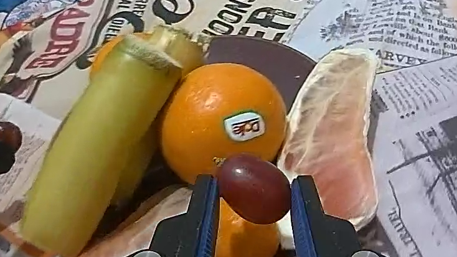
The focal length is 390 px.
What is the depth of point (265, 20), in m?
0.347
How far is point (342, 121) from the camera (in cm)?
18.4
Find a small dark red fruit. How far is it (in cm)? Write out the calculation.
Pixel: (253, 186)
Opposite edges: (226, 159), (282, 216)
Span in pixels = √((282 − 226)² + (216 − 159)²) = 80 px
Physical span ≈ 2.6 cm
Distance from the camera = focal length × physical span ÷ span in pixels = 390 × 2.6 ÷ 80 = 12.7 cm
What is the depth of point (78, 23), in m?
0.368
